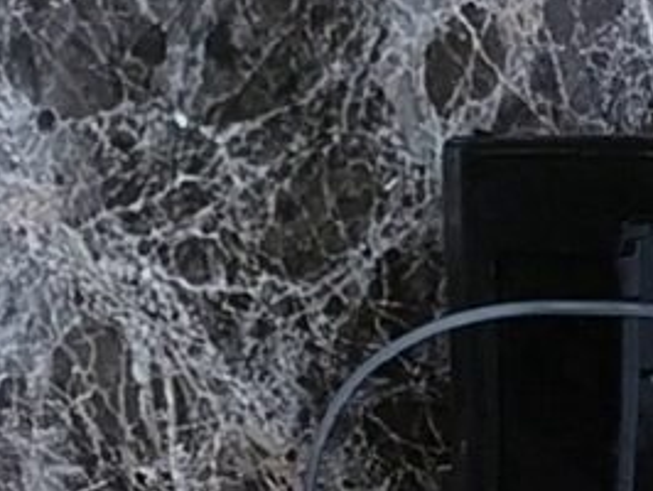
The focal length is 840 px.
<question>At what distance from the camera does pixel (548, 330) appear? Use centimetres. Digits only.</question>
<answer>10.9</answer>
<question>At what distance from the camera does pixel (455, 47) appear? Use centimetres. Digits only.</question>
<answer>14.1</answer>
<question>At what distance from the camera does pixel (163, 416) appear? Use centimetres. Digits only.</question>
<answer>14.1</answer>
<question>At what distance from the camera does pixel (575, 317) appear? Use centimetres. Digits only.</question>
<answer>10.7</answer>
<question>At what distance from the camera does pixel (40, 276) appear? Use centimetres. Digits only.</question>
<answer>13.2</answer>
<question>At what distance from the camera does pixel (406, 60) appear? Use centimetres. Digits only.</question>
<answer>14.0</answer>
